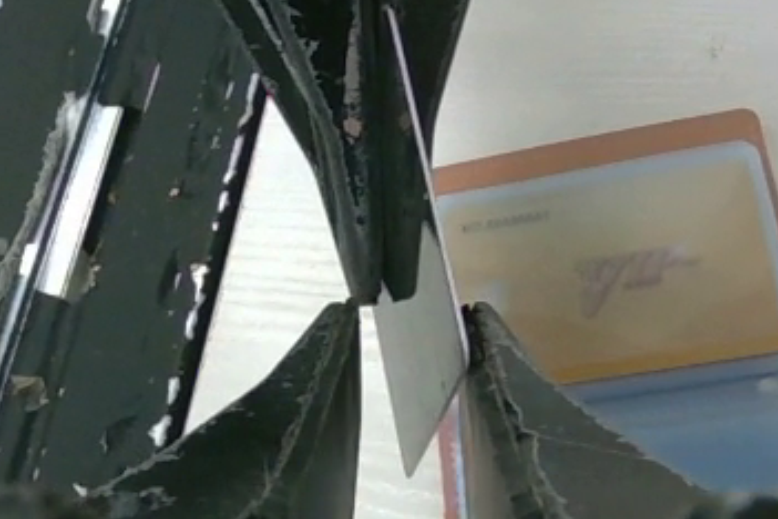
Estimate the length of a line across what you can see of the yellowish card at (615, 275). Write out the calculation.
True span: about 5.9 cm
Edges: (599, 167), (630, 373)
Span in pixels = sqrt((630 - 599)^2 + (373 - 167)^2) = 208 px
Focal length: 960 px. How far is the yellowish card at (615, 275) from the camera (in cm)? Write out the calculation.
Depth = focal length * true span / span in pixels = 960 * 5.9 / 208 = 27.2 cm
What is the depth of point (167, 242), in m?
0.308
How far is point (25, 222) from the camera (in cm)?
31.9
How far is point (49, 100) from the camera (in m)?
0.337
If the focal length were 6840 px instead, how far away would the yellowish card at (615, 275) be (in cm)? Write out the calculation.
Depth = focal length * true span / span in pixels = 6840 * 5.9 / 208 = 194.0 cm
